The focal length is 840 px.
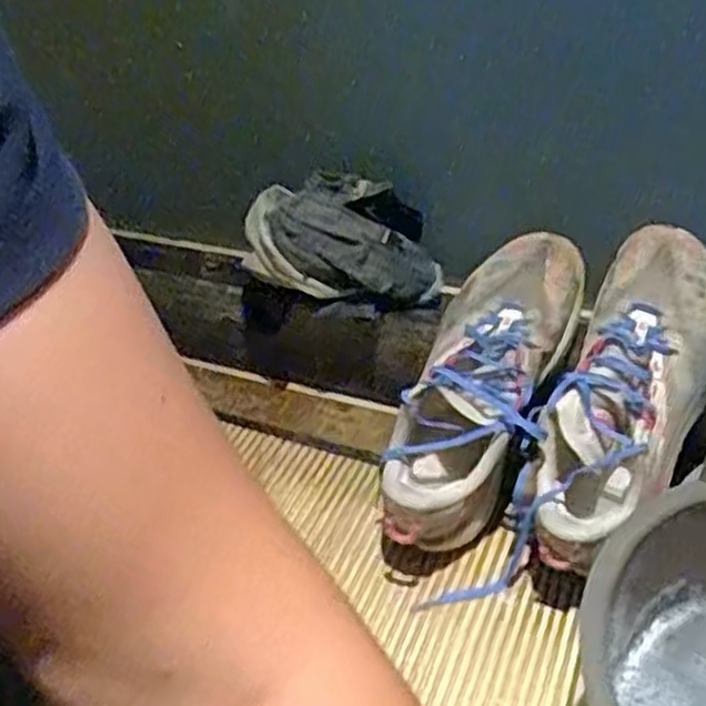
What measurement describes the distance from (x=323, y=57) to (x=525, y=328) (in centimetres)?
27.6

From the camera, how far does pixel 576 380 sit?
0.611 meters

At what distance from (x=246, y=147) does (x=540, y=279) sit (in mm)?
299

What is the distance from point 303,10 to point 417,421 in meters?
0.334

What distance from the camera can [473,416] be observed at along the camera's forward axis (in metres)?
0.618

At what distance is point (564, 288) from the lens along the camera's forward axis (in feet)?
2.247

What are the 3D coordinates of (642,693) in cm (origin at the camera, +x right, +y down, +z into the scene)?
(15.9, 18.7, 46.2)

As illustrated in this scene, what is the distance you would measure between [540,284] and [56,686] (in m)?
0.523

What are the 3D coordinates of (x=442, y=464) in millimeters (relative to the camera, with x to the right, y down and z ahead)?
(72, 90, 675)

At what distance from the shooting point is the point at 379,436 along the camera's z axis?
2.737 ft

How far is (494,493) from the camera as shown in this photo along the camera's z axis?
637 millimetres

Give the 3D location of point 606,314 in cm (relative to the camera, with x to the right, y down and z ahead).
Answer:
(19.5, -2.9, 64.6)

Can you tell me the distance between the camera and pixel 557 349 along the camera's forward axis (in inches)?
26.80

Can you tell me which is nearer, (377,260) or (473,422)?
(473,422)

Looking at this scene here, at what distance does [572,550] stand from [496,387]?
0.420 ft

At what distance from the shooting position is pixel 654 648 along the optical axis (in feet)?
1.597

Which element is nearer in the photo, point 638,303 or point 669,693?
point 669,693

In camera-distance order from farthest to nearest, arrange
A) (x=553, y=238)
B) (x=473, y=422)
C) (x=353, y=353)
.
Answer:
(x=353, y=353) > (x=553, y=238) > (x=473, y=422)

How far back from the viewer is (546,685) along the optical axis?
0.570 m

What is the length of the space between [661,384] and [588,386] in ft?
0.168

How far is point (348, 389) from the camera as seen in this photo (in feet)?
2.669

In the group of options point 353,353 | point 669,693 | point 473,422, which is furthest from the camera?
point 353,353

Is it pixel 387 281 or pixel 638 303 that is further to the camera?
pixel 387 281
